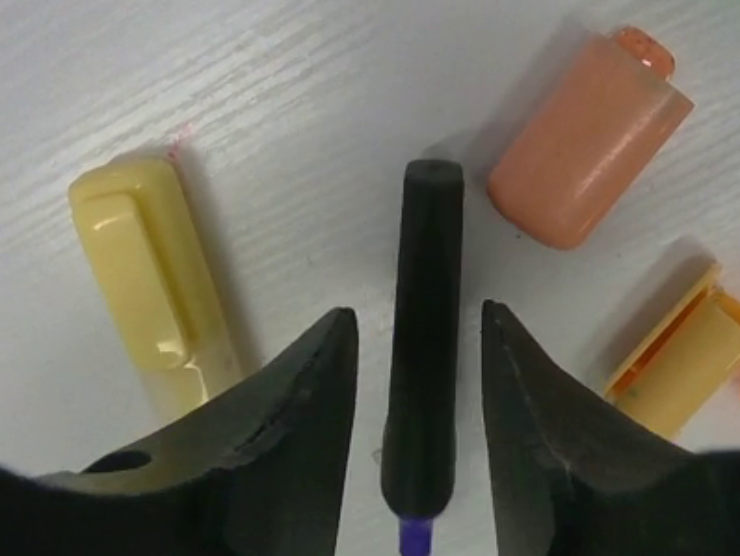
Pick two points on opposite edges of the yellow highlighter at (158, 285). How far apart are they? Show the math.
Real span ≈ 2.2 cm
Edge pixels: (107, 302), (208, 269)
Apparent span = √((208 − 107)² + (302 − 269)²) = 106 px
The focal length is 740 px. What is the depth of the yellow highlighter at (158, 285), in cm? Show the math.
Distance from the camera = focal length × real span / apparent span = 740 × 2.2 / 106 = 15.4 cm
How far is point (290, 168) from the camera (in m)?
0.162
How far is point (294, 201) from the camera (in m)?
0.164
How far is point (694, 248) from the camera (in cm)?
16.4
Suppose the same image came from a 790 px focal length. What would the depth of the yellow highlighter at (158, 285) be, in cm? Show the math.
Distance from the camera = focal length × real span / apparent span = 790 × 2.2 / 106 = 16.4 cm
